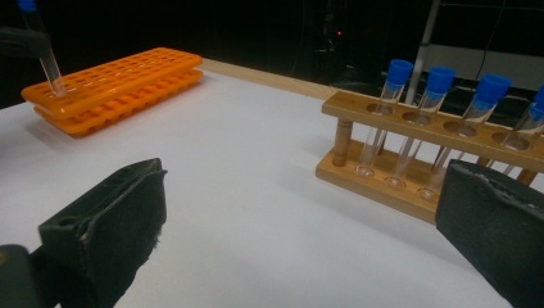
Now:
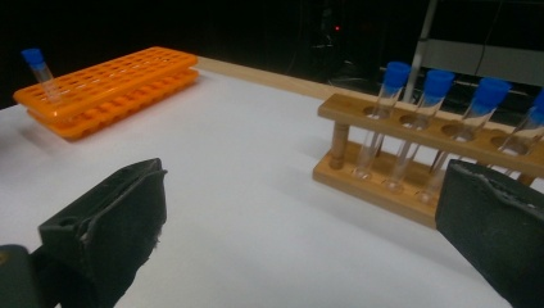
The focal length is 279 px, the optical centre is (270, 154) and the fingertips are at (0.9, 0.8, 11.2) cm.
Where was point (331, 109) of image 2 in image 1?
[335, 106]
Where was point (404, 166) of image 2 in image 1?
[406, 164]
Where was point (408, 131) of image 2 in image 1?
[411, 127]
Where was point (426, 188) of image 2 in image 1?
[428, 185]
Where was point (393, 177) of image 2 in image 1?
[395, 175]
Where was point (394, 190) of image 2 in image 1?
[396, 187]
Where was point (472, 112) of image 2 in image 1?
[473, 108]
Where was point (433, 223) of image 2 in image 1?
[433, 222]
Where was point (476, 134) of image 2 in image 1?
[478, 130]
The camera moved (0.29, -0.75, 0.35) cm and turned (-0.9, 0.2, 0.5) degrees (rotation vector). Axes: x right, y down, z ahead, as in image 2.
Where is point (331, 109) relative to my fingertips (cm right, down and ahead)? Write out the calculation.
Match in image 1: (335, 106)
Lens distortion: small
Corrected for the turn = (335, 106) rotated by (0.9, -0.2, -0.5) degrees = (334, 101)
Disparity in y = 101 − 109 = -8 px, too small to triangulate
Estimated depth ≈ 23.5 cm
Right of the camera = (x − centre x) × depth / focal length = (331 − 270) × 23.5 / 279 = 5.1 cm
Down from the camera = (y − centre y) × depth / focal length = (109 − 154) × 23.5 / 279 = -3.8 cm
Offset = (right, down, depth) − fingertips = (5.1, -3.8, 23.5) − (0.9, 0.8, 11.2) = (4.2, -4.6, 12.3) cm
Would closing now pinch that exact spot? no
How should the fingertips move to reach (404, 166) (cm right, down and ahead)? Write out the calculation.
Match in image 1: (406, 164)
Lens distortion: small
Corrected for the turn = (406, 164) rotated by (0.9, -0.2, -0.5) degrees = (405, 158)
Disparity in y = 158 − 166 = -8 px, too small to triangulate
Estimated depth ≈ 24.4 cm
Right of the camera = (x − centre x) × depth / focal length = (404 − 270) × 24.4 / 279 = 11.7 cm
Down from the camera = (y − centre y) × depth / focal length = (166 − 154) × 24.4 / 279 = 1.0 cm
Offset = (right, down, depth) − fingertips = (11.7, 1.0, 24.4) − (0.9, 0.8, 11.2) = (10.8, 0.2, 13.2) cm
Would closing now pinch that exact spot? no
